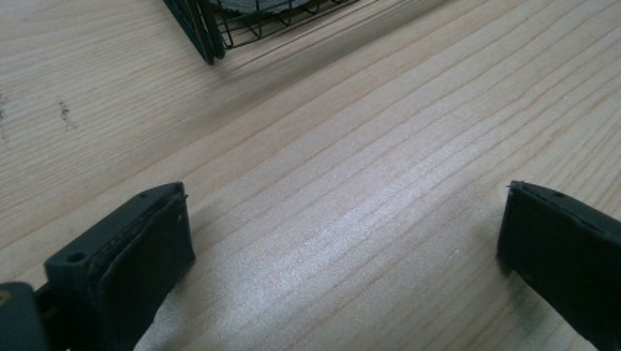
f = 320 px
| farther item, the spot at pixel x=157, y=278 vs the spot at pixel x=504, y=101 | The spot at pixel x=504, y=101 |
| the spot at pixel x=489, y=136 camera depth | 4.5 in |
| range to the spot at pixel x=277, y=98 | 4.8 in |
| camera range to the spot at pixel x=25, y=119 | 4.7 in |
| lens-to-spot at pixel x=366, y=101 distance | 4.8 in |
| the spot at pixel x=615, y=154 camera distance | 4.3 in |
